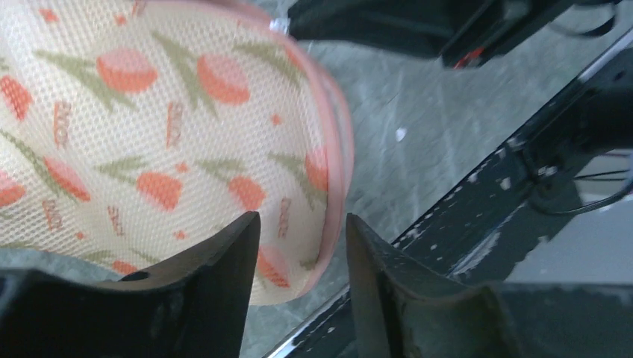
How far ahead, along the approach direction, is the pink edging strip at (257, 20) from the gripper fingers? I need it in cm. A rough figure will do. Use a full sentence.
The approach-axis offset between the TCP and the pink edging strip at (257, 20) is 8 cm.
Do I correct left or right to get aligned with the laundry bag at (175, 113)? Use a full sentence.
Measured against the claw, the laundry bag at (175, 113) lies left.
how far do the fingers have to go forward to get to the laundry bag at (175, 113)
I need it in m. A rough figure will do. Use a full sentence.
The axial distance from the jaws to the laundry bag at (175, 113) is 0.05 m.
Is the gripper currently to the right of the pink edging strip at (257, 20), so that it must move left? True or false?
true
